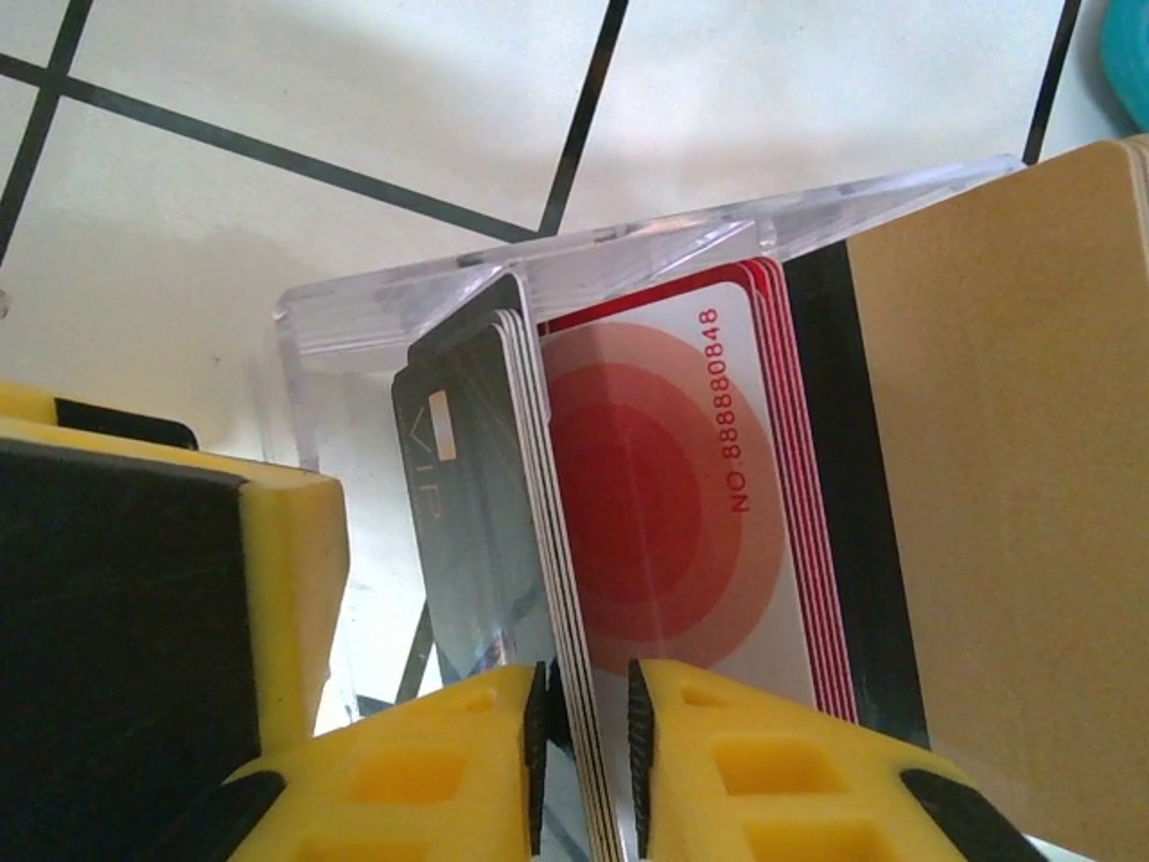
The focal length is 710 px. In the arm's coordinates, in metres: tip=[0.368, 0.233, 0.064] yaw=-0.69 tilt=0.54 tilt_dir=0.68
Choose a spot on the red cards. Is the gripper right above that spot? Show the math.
Red cards: pixel (674, 521)
Spot straight below the gripper: (589, 700)
Offset right in the picture: about 0.012 m
Offset up in the picture: about 0.023 m
Picture right, in the arm's axes = (cos(yaw), sin(yaw)) = (cos(-0.69), sin(-0.69)) = (0.771, -0.637)
Picture up, in the arm's axes = (-sin(yaw), cos(yaw)) = (0.637, 0.771)
Move = offset right * picture right + offset up * picture up = 0.012 * (0.771, -0.637) + 0.023 * (0.637, 0.771) = (0.024, 0.010) m
Target = tip + move = (0.368, 0.233) + (0.024, 0.010) = (0.392, 0.243) m
Length of the move = sqrt(0.024^2 + 0.010^2) = 0.026 m
Lined up (within 0.02 m)? 0.026 >= 0.02, so no
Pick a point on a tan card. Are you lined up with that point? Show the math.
Tan card: pixel (1006, 451)
Spot straight below the gripper: (589, 700)
Offset right in the picture: about 0.053 m
Offset up in the picture: about 0.032 m
Picture right, in the arm's axes = (cos(yaw), sin(yaw)) = (cos(-0.69), sin(-0.69)) = (0.771, -0.637)
Picture up, in the arm's axes = (-sin(yaw), cos(yaw)) = (0.637, 0.771)
Move = offset right * picture right + offset up * picture up = 0.053 * (0.771, -0.637) + 0.032 * (0.637, 0.771) = (0.061, -0.009) m
Target = tip + move = (0.368, 0.233) + (0.061, -0.009) = (0.429, 0.224) m
Length of the move = sqrt(0.061^2 + (-0.009)^2) = 0.062 m
Lined up (within 0.02 m)? 0.062 >= 0.02, so no
